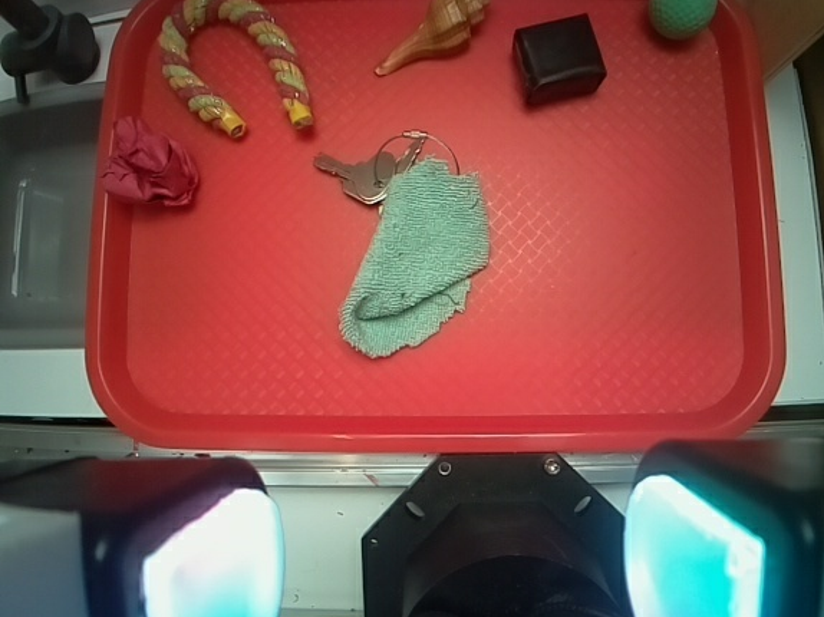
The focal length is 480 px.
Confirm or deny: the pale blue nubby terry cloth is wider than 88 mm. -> no
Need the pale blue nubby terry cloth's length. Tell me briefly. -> It's about 122 mm long.
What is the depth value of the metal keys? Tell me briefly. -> Looks like 304 mm.
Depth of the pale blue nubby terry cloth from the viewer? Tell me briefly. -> I'd estimate 293 mm.
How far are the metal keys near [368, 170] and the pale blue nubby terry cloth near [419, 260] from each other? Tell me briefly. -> The distance is about 69 mm.
